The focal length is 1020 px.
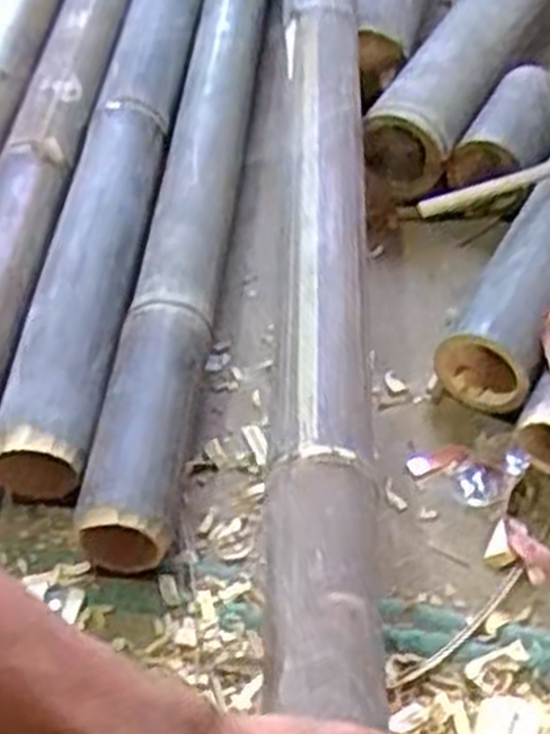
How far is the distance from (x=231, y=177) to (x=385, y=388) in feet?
0.760

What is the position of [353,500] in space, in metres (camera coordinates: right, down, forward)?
(0.042, 0.072, 0.542)

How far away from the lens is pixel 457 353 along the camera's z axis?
2.383 ft

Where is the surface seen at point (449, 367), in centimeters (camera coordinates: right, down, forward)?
(12.6, 0.0, 73.4)

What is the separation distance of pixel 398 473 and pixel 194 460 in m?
0.141

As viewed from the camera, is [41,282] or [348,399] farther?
[41,282]

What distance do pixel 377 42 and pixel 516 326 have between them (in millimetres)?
332

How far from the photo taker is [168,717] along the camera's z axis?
397 mm

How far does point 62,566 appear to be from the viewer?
25.07 inches

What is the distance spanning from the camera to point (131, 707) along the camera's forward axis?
1.277ft

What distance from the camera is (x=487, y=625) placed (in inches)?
24.48

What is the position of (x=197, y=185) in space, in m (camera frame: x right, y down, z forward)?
(-0.058, -0.137, 0.796)

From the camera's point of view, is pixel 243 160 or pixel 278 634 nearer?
pixel 278 634

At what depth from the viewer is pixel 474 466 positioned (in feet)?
2.305

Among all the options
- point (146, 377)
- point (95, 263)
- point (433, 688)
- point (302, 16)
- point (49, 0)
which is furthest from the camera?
point (49, 0)

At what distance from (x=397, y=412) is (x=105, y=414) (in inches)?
8.29

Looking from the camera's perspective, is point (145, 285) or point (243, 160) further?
point (243, 160)

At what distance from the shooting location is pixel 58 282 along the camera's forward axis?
2.435ft

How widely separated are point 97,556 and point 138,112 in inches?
15.41

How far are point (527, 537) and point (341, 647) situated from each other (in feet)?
0.736

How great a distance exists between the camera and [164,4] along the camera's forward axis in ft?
3.228

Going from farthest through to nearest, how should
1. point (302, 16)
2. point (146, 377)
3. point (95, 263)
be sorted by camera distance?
1. point (302, 16)
2. point (95, 263)
3. point (146, 377)

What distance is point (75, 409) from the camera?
66.2cm
